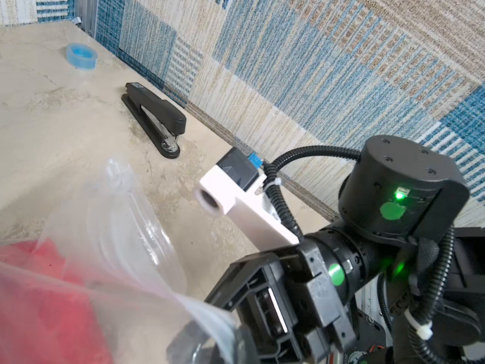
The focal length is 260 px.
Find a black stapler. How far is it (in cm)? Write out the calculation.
Position in the image: (158, 116)
Opposite edges: (135, 82), (176, 140)
Size in pixels = √((176 − 135)² + (140 − 82)²) = 71 px
Actual size ≈ 13.1 cm
Depth = focal length × actual size ÷ size in pixels = 260 × 13.1 ÷ 71 = 48.0 cm
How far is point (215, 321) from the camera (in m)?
0.092
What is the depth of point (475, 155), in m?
0.436
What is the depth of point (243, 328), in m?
0.091
